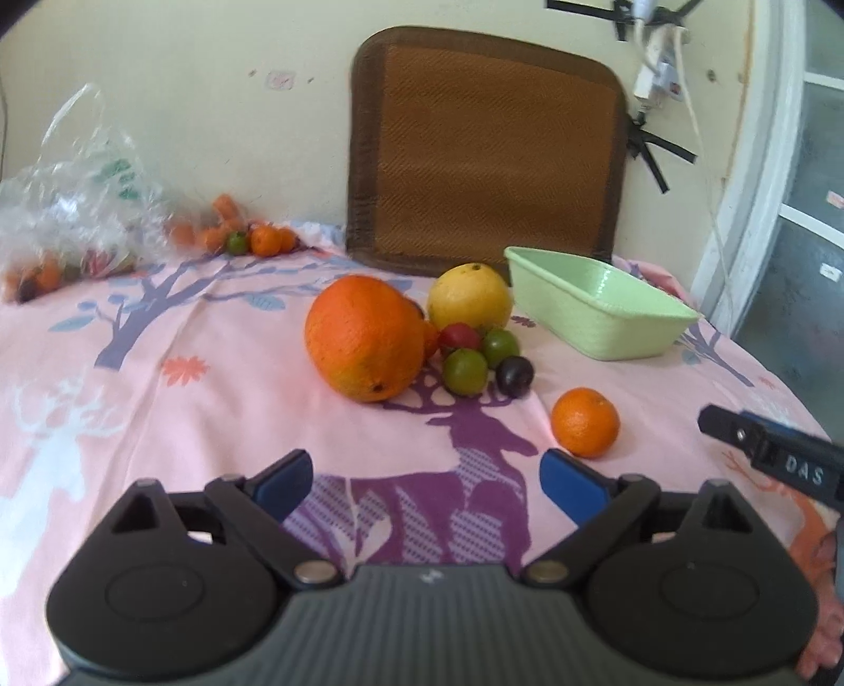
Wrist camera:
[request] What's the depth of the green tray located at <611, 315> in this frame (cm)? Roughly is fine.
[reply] 28 cm.
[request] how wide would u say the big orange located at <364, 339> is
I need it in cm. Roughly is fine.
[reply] 7 cm.
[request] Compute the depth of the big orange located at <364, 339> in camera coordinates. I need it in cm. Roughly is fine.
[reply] 19 cm.
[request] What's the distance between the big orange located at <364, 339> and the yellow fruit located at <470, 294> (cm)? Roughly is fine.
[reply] 11 cm.
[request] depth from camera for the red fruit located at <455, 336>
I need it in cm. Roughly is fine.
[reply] 26 cm.
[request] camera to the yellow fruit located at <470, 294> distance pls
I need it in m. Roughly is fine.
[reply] 0.28 m.
